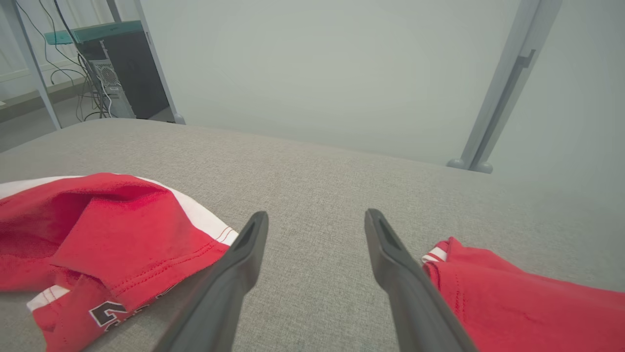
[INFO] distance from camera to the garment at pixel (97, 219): 18.5 centimeters.
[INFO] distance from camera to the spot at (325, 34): 56.7 centimeters.
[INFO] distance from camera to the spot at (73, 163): 39.1 centimeters.
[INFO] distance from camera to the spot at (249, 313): 18.8 centimeters.
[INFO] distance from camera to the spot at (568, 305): 16.3 centimeters.
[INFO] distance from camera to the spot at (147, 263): 16.2 centimeters.
